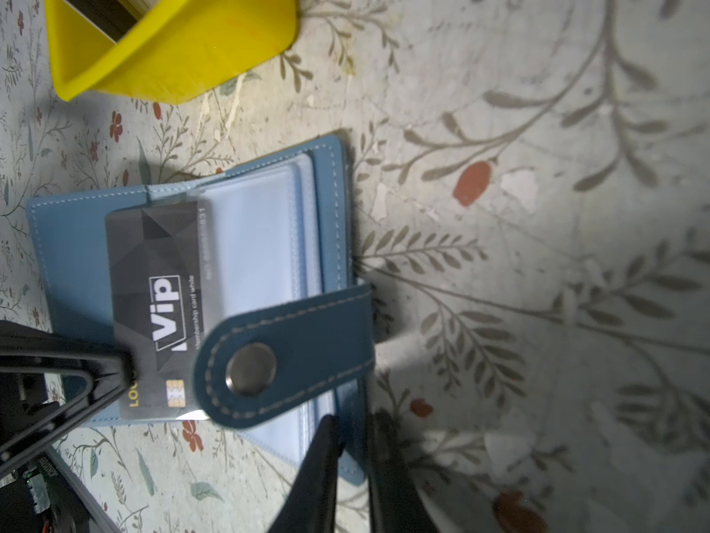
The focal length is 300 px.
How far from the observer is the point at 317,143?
0.10m

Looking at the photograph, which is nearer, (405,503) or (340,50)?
(405,503)

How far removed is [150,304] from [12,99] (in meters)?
0.34

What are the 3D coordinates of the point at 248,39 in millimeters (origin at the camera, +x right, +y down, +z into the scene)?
(-33, -65, 91)

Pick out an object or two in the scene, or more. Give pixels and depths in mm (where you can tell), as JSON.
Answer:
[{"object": "card", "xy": [154, 277], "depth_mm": 120}, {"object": "strap", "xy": [293, 351]}]

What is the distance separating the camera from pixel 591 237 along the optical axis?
0.06 metres

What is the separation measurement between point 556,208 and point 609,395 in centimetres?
4.0

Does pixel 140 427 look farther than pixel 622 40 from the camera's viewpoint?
Yes

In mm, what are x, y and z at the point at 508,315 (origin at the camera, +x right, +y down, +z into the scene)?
(38, 11, 74)

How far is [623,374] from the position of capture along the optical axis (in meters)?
0.06

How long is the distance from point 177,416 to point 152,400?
1.3 cm

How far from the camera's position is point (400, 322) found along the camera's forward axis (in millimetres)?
90

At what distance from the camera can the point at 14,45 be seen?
265mm

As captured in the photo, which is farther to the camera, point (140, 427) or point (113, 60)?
point (140, 427)

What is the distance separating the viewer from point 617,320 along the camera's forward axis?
0.207 ft

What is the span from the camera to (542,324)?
71 millimetres

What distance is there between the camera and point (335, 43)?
93 mm

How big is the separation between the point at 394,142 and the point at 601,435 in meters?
0.08
